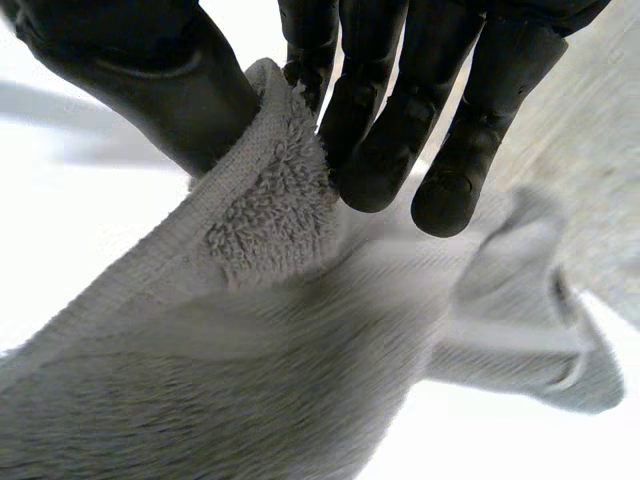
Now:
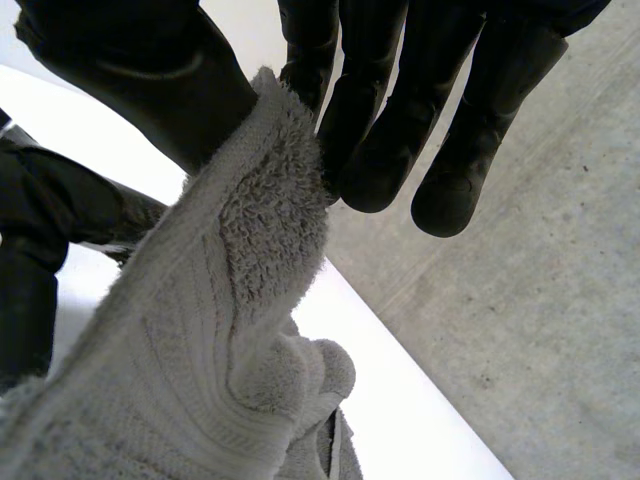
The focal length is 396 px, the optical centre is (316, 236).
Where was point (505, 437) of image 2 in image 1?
out of view
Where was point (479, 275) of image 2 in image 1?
[622, 139]
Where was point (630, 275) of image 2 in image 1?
out of view
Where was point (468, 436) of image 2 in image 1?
[624, 330]
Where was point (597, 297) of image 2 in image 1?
out of view
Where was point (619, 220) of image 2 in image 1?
out of view
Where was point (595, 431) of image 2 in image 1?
out of view
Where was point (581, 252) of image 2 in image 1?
out of view
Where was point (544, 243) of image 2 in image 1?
out of view
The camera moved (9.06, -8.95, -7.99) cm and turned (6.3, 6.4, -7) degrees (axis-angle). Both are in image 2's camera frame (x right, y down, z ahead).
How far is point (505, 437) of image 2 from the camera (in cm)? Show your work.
Same point in image 1: out of view, so can't triangulate
Depth by eye ≈ 63.2 cm
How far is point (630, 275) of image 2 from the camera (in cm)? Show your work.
Same point in image 1: out of view, so can't triangulate
Depth by eye ≈ 56.2 cm
